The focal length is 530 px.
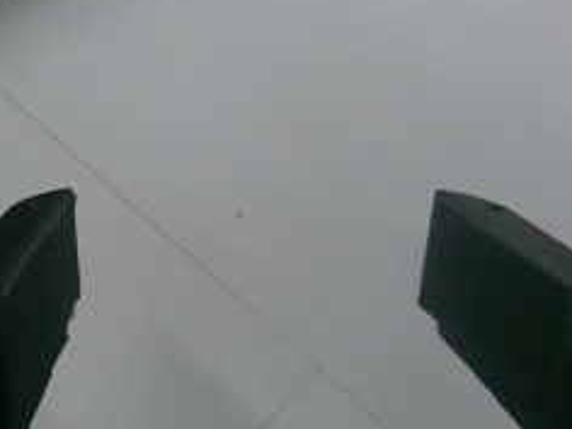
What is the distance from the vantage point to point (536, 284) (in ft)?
0.265

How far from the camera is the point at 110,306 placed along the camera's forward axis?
7.90 inches

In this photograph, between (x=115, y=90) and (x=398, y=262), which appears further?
(x=115, y=90)

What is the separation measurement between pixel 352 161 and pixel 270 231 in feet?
0.176

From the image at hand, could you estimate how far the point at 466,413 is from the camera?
0.622 feet

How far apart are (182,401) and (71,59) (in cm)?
19.7

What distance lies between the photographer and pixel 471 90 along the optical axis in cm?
27.6

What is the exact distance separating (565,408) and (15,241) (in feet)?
0.269

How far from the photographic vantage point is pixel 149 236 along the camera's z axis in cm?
21.9

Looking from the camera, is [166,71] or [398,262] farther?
[166,71]

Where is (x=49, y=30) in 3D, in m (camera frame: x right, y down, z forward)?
(-0.139, -0.109, 0.290)

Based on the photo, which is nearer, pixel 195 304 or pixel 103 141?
pixel 195 304

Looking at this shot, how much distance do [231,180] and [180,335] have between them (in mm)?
75

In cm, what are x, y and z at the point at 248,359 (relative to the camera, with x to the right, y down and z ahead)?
(-1.4, 5.3, 19.4)

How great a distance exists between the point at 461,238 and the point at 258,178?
15.1 cm

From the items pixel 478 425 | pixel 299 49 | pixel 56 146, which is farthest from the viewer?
pixel 299 49

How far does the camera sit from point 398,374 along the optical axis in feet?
0.640

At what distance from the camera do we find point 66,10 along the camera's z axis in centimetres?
30.0

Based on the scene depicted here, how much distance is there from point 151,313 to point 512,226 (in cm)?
14.5

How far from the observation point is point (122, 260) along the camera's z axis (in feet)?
0.696

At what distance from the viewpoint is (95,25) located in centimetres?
29.3

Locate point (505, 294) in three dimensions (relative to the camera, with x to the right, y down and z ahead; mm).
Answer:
(33, 12, 87)

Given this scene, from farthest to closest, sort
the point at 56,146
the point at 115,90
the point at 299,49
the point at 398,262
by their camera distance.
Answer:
the point at 299,49, the point at 115,90, the point at 56,146, the point at 398,262
